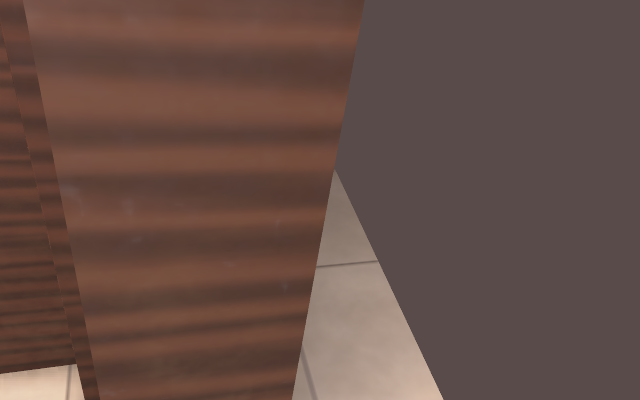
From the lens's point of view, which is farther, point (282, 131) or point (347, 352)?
point (347, 352)

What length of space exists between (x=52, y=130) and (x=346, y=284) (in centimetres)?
99.0

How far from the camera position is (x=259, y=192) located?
1.215 ft

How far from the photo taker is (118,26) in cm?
28.0

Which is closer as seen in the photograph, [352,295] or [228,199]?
[228,199]

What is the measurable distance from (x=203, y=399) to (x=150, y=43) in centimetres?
34.0

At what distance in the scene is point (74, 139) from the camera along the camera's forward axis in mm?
312

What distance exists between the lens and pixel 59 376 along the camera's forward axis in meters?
0.980

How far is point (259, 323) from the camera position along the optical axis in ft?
1.500

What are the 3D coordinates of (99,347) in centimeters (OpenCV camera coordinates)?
(-16.8, 11.3, 42.6)

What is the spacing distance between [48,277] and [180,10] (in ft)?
2.322

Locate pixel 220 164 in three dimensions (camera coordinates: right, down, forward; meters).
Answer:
(-0.062, -0.022, 0.348)

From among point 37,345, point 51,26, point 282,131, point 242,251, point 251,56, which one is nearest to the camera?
point 51,26

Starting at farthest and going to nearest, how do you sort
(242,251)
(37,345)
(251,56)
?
1. (37,345)
2. (242,251)
3. (251,56)

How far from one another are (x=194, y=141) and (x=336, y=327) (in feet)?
2.868

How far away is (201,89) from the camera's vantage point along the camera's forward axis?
313 mm

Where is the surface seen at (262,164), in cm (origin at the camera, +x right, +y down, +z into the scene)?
(-3.7, -2.3, 35.7)

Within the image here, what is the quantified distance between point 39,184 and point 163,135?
1.165 feet

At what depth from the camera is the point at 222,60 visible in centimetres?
30.5

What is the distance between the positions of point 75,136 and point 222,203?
99 millimetres

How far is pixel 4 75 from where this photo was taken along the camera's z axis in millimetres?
652

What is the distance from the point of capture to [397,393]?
104.5 centimetres

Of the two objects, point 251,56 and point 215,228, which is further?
point 215,228
